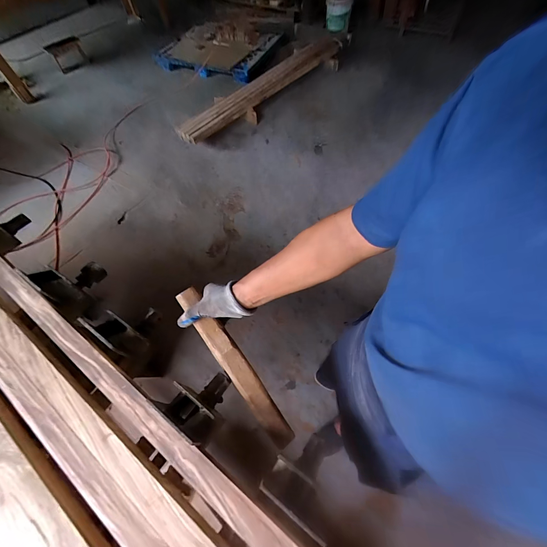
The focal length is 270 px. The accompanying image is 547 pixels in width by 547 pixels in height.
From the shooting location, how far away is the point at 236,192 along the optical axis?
2020 mm

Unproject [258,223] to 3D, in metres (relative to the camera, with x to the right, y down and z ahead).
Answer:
(-0.101, -0.338, 1.828)

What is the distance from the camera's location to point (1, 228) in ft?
2.553

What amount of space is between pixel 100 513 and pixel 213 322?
13.49 inches

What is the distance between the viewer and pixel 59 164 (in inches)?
84.62

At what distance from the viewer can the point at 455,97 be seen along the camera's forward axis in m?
0.228

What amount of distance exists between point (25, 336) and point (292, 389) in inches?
41.34

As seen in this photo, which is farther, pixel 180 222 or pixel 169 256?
pixel 180 222

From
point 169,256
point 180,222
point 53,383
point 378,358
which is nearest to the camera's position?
point 378,358

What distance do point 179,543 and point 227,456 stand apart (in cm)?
87.0

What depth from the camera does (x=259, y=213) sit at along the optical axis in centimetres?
182.9

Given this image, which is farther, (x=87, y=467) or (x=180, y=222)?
(x=180, y=222)

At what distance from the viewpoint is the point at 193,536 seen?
41.4 centimetres

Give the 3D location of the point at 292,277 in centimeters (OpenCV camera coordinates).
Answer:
(3.3, 0.7, 46.9)

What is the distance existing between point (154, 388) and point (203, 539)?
954 mm

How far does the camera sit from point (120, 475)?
1.470ft

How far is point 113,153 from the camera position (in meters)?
2.196

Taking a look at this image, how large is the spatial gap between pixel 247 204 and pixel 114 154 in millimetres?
1199

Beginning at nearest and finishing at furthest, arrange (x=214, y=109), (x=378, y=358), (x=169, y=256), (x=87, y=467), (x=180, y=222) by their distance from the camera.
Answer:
1. (x=378, y=358)
2. (x=87, y=467)
3. (x=169, y=256)
4. (x=180, y=222)
5. (x=214, y=109)

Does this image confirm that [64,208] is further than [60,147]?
No

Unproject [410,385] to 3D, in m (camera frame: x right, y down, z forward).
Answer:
(0.153, 0.125, 0.301)

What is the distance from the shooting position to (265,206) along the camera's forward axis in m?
1.838

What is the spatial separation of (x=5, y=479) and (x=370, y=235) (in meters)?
0.714
